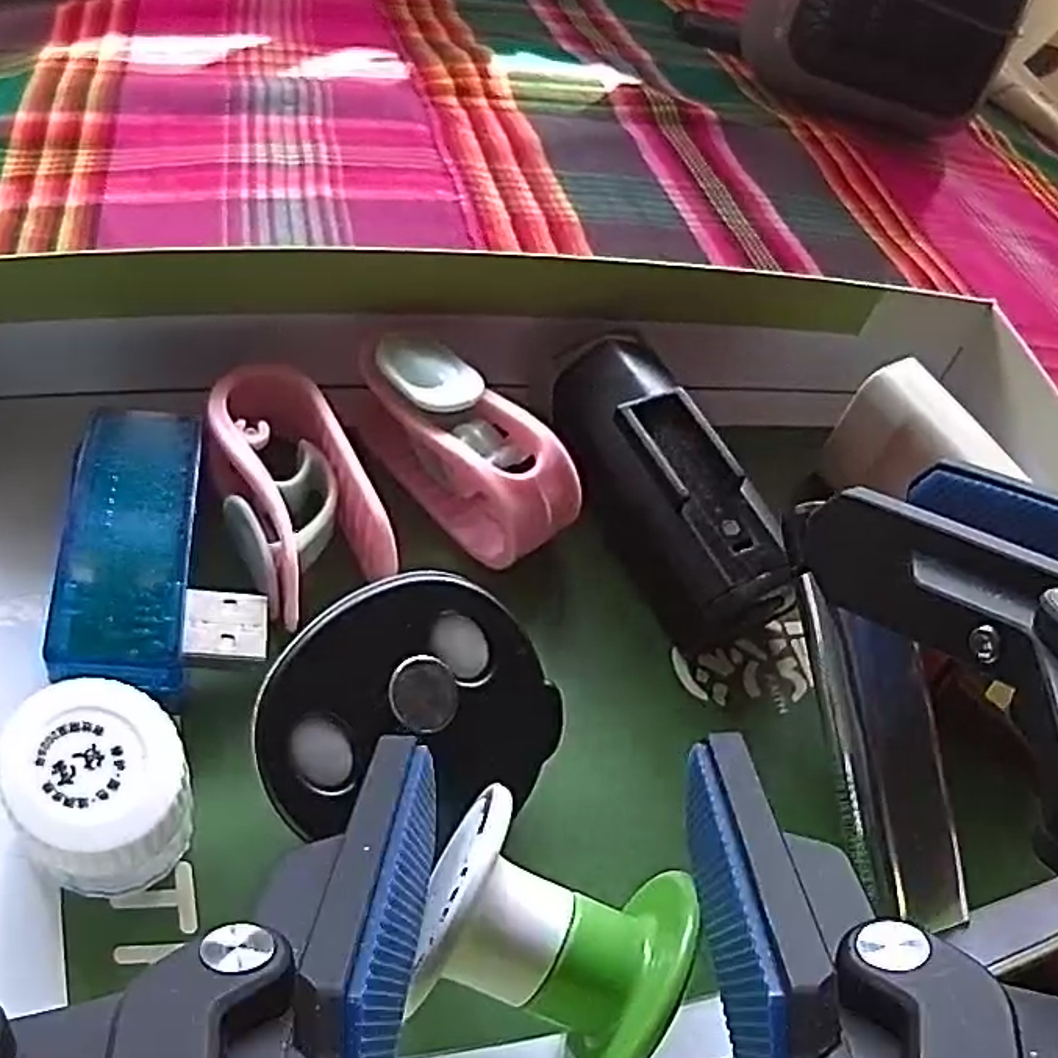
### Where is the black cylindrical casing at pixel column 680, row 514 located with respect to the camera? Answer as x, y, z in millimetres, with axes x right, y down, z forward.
(23, 0, 172)

